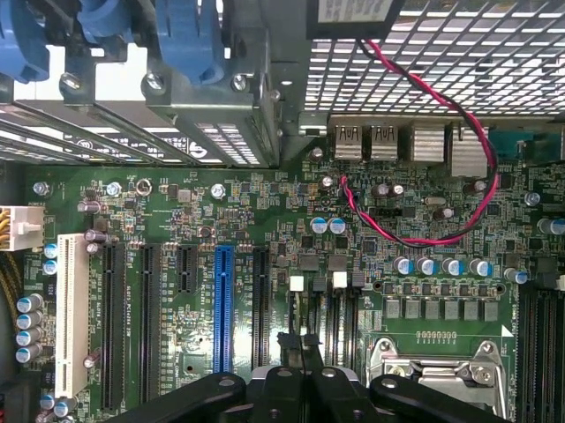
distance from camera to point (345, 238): 0.189 meters.
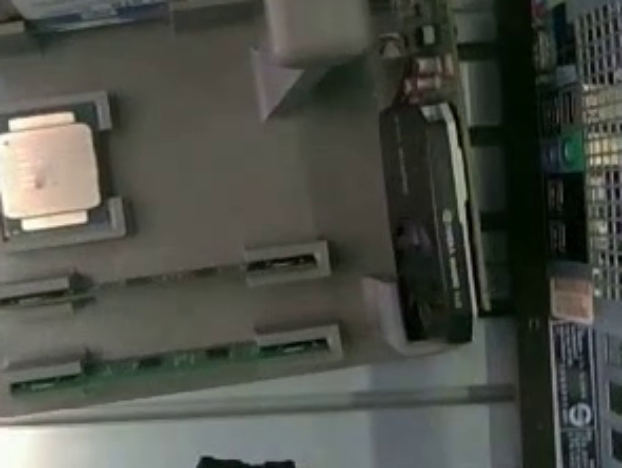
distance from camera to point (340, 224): 0.380 meters.
